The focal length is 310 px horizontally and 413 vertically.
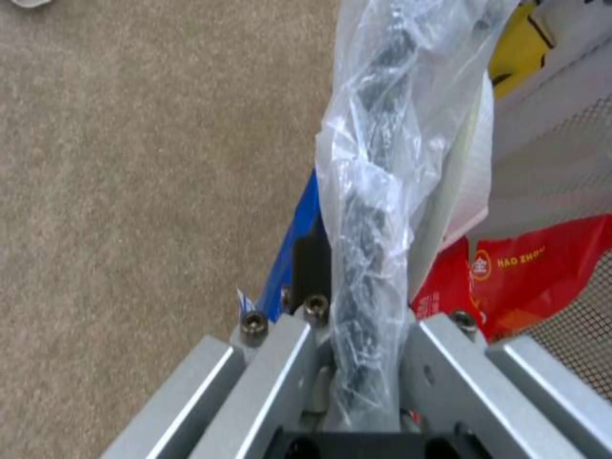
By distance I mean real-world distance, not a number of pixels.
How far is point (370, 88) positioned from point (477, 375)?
0.209 feet

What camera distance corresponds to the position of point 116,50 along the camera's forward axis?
41.6 cm

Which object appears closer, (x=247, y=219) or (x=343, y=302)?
(x=343, y=302)

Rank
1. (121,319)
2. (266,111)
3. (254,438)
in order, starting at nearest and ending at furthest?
1. (254,438)
2. (121,319)
3. (266,111)

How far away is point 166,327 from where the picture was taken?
0.336 meters

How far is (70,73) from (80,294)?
0.731ft

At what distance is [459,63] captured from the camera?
0.096 metres

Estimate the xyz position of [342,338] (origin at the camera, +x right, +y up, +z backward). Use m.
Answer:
(0.011, -0.023, -0.091)

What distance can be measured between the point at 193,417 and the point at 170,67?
43.6 cm

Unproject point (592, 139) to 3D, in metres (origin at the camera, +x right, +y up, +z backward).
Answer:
(0.162, 0.039, -0.174)

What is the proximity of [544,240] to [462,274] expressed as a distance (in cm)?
5.4

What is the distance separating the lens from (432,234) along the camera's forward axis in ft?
0.406

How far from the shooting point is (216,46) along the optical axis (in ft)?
1.443

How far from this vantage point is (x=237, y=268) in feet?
1.191

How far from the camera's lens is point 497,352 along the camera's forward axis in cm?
8.0

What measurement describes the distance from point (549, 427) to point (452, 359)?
20 millimetres

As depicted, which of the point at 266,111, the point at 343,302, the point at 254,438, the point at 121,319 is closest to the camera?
the point at 254,438

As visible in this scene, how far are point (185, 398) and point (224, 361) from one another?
0.012 m

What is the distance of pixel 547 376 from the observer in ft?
0.232

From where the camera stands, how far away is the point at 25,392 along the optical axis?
1.000 ft

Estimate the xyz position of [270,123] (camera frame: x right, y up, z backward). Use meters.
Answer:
(-0.047, 0.109, -0.419)

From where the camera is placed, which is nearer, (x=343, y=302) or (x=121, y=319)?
(x=343, y=302)

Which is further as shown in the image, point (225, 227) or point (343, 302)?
point (225, 227)
